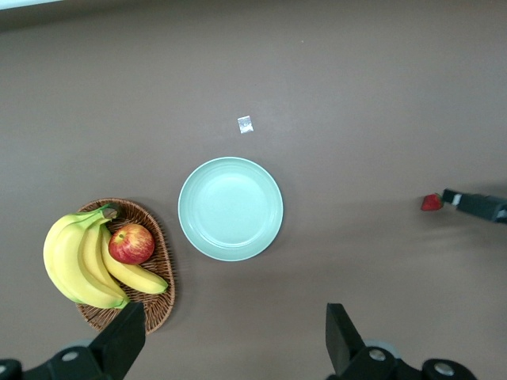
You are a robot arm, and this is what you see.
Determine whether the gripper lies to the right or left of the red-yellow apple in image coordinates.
right
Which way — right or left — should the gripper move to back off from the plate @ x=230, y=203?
right
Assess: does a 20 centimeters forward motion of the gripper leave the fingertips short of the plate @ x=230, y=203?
Yep
